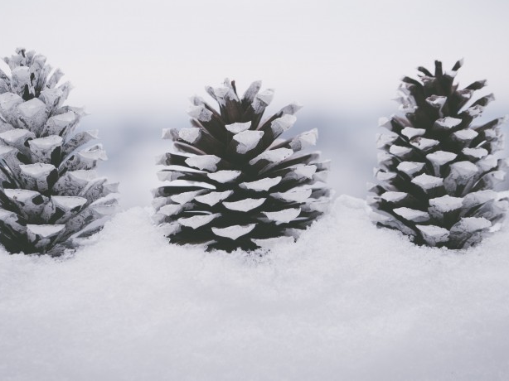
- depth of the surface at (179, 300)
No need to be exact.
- 0.23 meters
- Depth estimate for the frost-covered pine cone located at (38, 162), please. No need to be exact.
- 0.25 meters
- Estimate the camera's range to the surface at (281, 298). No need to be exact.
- 0.23 meters
